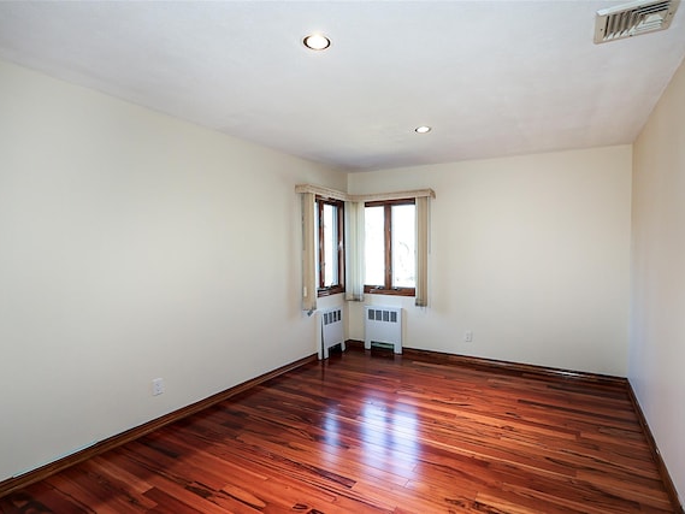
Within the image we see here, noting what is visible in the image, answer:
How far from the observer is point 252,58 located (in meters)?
2.17

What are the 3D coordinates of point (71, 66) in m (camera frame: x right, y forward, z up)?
(-1.55, 2.29, 1.09)

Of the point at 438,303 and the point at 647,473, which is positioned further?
the point at 438,303

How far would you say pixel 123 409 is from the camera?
2.90 m

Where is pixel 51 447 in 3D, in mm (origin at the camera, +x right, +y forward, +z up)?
(-1818, 2499, -1186)

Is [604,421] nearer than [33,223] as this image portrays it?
No

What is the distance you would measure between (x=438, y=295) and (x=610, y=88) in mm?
2962

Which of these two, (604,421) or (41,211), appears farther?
(604,421)

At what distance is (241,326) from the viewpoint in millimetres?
3931

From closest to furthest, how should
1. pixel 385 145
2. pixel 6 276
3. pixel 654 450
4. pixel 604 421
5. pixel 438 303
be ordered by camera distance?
pixel 6 276 → pixel 654 450 → pixel 604 421 → pixel 385 145 → pixel 438 303

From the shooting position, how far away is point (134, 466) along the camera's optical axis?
8.48 ft

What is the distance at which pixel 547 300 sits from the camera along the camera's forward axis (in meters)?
4.44

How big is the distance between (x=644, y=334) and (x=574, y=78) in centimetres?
210

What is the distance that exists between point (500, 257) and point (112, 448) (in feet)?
13.6

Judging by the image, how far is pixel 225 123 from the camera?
3.33m

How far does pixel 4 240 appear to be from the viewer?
89.1 inches

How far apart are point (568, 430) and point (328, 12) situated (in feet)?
10.8

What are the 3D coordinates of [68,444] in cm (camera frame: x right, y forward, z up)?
(-177, 258, -121)

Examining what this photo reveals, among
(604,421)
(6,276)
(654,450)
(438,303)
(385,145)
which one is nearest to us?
(6,276)

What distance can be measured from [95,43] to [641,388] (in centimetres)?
446

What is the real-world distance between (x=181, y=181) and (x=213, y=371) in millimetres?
1700

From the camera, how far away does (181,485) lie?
2.40m

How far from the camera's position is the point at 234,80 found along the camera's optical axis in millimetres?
2460
